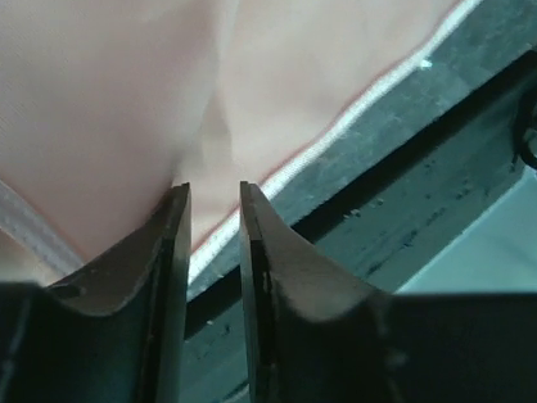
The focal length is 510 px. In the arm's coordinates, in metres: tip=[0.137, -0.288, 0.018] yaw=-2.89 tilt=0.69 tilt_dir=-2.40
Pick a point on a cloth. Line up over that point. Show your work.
Cloth: pixel (64, 19)
Going straight down, the gripper lands at: (186, 172)
Gap right in the image ≈ -0.030 m
Gap up in the image ≈ 0.058 m
Image right, in the arm's axes = (cos(yaw), sin(yaw)) = (cos(-2.89), sin(-2.89)) = (-0.969, -0.249)
Image up, in the arm's axes = (-sin(yaw), cos(yaw)) = (0.249, -0.969)
Move = gap right · image right + gap up · image up = -0.030 · (-0.969, -0.249) + 0.058 · (0.249, -0.969) = (0.044, -0.049) m
Goal = tip + move = (0.137, -0.288) + (0.044, -0.049) = (0.181, -0.337) m
Length of the move = √(0.044² + (-0.049)²) = 0.066 m
Lined up to begin with (within 0.02 m)? 0.066 ≥ 0.02, so no
